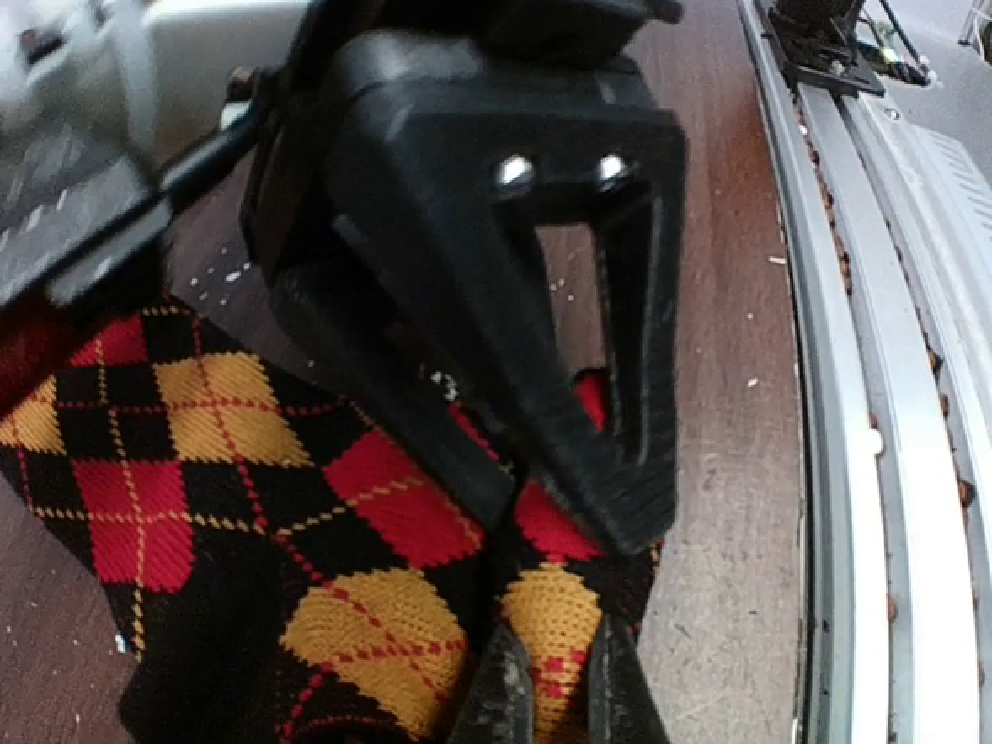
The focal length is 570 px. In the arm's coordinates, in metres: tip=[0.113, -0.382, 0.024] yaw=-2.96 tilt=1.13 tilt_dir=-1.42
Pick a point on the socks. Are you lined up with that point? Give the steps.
Socks: at (253, 492)
Where the gripper would land, going straight down: (559, 645)
Offset right in the image ≈ -0.069 m
Offset up in the image ≈ 0.029 m
Image right, in the arm's axes = (cos(yaw), sin(yaw)) = (cos(-2.96), sin(-2.96)) = (-0.984, -0.181)
Image up, in the arm's axes = (-sin(yaw), cos(yaw)) = (0.181, -0.984)
Move = offset right * image right + offset up * image up = -0.069 * (-0.984, -0.181) + 0.029 * (0.181, -0.984) = (0.073, -0.016) m
Goal = tip + move = (0.113, -0.382) + (0.073, -0.016) = (0.186, -0.398) m
Length of the move = sqrt(0.073^2 + (-0.016)^2) = 0.075 m
Lined up (within 0.02 m)? 0.075 >= 0.02, so no
